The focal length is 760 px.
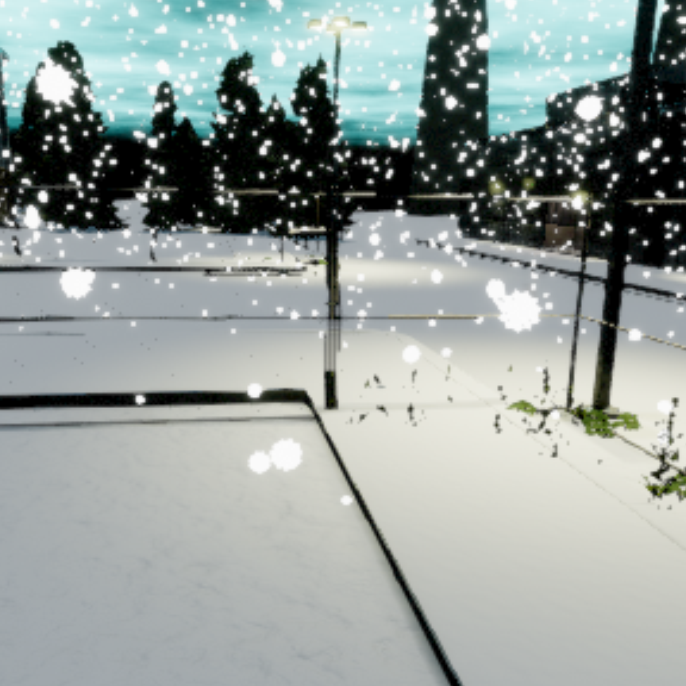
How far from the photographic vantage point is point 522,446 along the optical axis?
9.08 m

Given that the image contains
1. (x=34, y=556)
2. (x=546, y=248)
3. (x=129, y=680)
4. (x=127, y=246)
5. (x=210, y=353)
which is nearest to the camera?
(x=129, y=680)

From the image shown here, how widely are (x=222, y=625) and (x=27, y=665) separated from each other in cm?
130

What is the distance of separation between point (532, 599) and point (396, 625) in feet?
3.38

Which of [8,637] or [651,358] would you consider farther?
[651,358]

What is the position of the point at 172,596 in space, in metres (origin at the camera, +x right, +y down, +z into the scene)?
(-1.31, 1.97, 5.69)

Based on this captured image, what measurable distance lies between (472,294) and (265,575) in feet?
70.8

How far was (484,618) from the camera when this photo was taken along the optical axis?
519 centimetres

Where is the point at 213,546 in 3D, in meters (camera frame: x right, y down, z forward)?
(-1.14, 1.81, 6.55)

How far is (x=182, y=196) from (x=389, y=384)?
54250mm

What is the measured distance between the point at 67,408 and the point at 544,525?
7242 millimetres

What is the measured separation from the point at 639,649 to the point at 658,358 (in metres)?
12.3

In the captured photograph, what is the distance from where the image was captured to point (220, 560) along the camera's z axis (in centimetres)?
628

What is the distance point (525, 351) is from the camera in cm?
1653

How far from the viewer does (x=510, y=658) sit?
470 cm

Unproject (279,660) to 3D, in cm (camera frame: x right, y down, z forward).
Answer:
(-42, 212, 487)

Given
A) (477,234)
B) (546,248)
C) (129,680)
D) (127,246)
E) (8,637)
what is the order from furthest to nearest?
(477,234) > (546,248) > (127,246) > (8,637) > (129,680)

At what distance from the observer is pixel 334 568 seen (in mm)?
6211

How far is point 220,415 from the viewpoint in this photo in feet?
35.0

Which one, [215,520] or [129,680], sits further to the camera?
[215,520]

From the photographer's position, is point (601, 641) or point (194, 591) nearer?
point (601, 641)

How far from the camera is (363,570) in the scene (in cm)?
617

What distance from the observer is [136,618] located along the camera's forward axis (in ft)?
17.6
